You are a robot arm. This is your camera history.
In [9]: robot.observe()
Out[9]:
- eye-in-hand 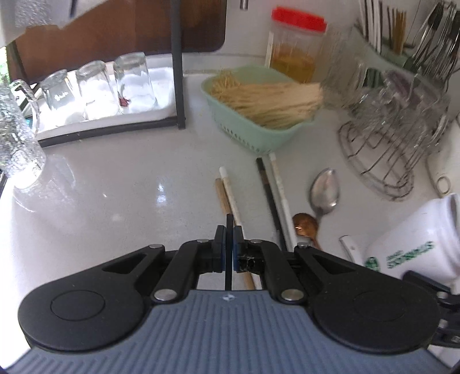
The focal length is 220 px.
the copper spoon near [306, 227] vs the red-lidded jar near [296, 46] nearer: the copper spoon
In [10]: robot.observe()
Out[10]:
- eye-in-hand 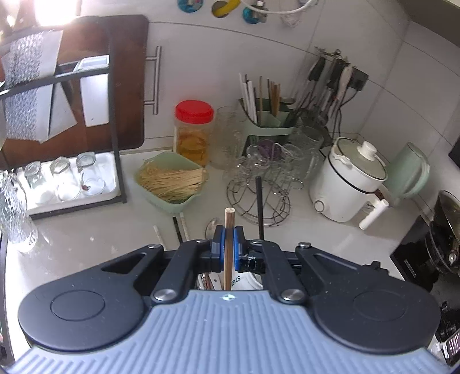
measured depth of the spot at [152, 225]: 42 cm
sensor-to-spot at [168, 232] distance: 42 cm
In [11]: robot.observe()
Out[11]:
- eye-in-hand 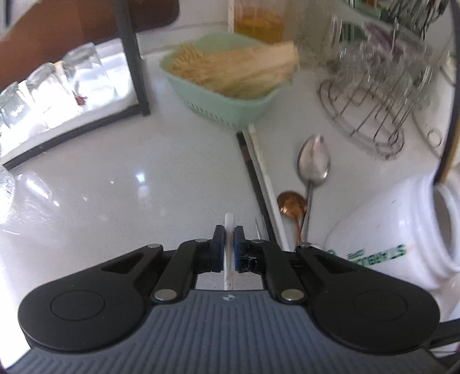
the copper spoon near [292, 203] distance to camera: 21 cm
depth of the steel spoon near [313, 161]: 21 cm
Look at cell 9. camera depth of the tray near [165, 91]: 33 cm
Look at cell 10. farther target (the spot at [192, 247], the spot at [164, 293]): the spot at [192, 247]
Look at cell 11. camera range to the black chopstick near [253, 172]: 22 cm
